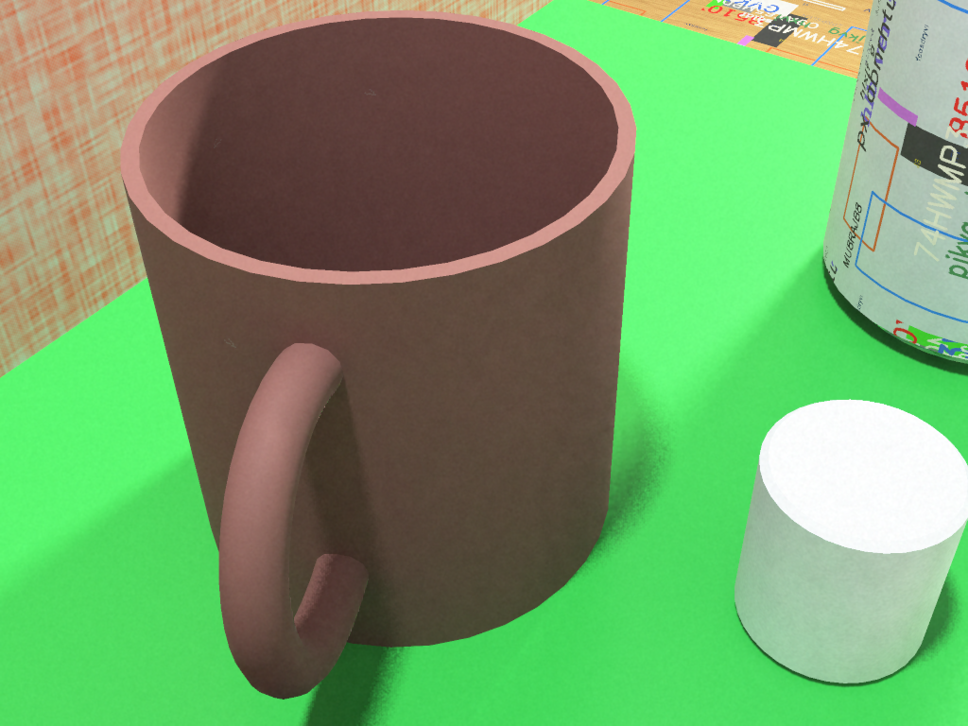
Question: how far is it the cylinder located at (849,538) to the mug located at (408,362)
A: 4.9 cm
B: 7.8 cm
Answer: B: 7.8 cm

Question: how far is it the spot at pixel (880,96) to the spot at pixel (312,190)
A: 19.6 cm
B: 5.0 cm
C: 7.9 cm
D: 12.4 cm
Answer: D: 12.4 cm

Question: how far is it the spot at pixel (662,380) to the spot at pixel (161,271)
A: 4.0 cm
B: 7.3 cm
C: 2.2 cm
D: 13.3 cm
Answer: D: 13.3 cm

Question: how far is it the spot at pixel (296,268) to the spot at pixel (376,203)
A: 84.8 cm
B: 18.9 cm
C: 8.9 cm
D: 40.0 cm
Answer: C: 8.9 cm

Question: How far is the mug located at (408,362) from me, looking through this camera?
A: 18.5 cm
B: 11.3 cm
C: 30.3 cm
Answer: A: 18.5 cm

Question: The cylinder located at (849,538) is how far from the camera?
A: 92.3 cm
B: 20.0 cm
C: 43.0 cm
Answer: B: 20.0 cm

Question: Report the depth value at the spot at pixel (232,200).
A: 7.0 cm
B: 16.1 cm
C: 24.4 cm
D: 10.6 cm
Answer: C: 24.4 cm

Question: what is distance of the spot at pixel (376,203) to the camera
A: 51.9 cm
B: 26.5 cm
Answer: B: 26.5 cm

